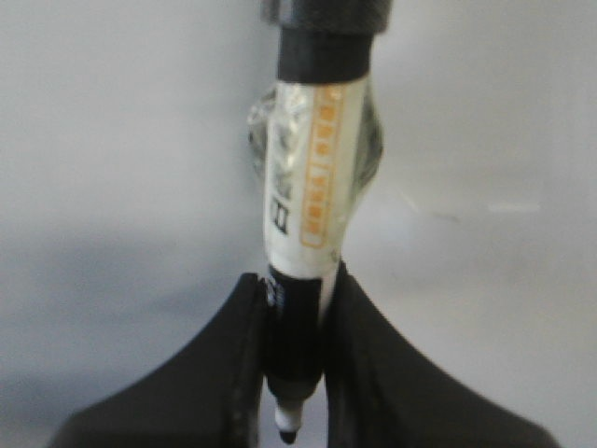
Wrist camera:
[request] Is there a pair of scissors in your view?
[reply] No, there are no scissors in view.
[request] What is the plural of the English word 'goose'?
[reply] The plural of 'goose' is 'geese'.
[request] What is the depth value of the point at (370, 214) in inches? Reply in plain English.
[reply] Depth: 6.0 inches.
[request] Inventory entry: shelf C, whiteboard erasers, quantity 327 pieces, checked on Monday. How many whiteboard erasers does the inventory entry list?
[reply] The entry lists 327 pieces.
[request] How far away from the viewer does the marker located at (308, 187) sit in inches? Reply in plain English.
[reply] Looks like 3.3 inches.
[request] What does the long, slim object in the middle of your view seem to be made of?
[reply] Probably plastic
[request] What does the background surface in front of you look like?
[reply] It is a plain, smooth, pale grey surface with some soft shadows and faint reflections.
